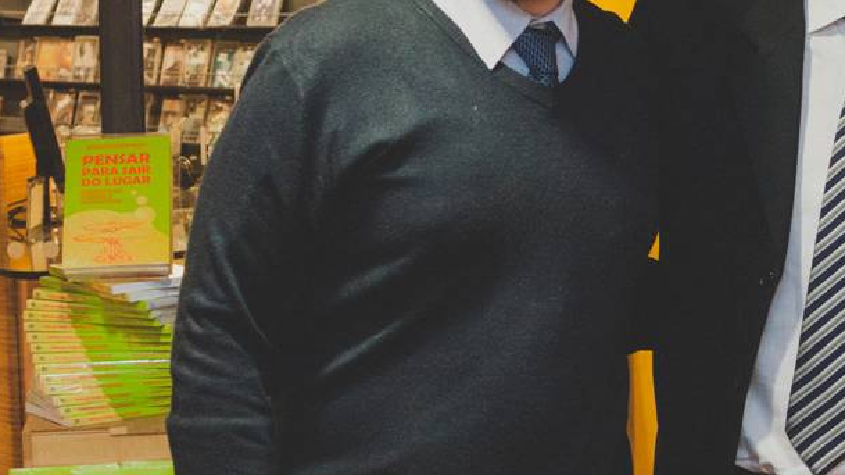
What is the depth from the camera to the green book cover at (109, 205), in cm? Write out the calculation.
Edges: (117, 134), (117, 274)
True span across the line of sight ≈ 23.9 cm
Apparent span = 274 - 134 = 140 px
Focal length ≈ 1570 px
Depth = focal length × true span / apparent span = 1570 × 23.9 / 140 = 268.0 cm
